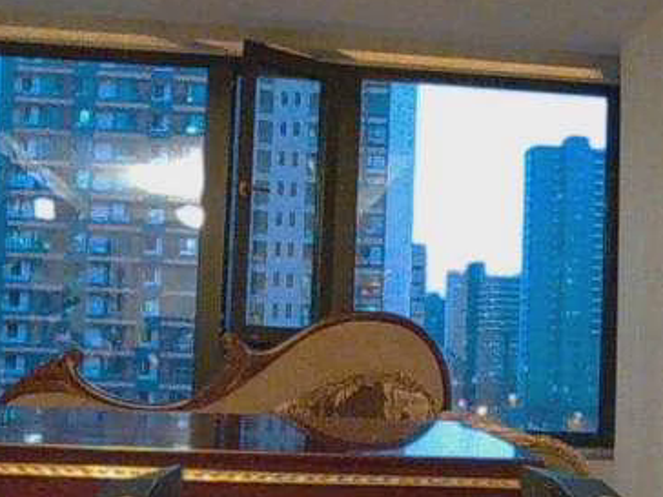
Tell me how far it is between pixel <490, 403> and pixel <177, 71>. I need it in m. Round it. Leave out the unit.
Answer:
2.02
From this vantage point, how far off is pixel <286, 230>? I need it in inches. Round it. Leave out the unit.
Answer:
122
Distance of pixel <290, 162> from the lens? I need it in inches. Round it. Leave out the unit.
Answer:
124
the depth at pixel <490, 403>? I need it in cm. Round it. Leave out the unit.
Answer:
316
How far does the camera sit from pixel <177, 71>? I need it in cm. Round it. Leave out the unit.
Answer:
320
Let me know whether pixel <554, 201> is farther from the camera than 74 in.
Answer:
Yes
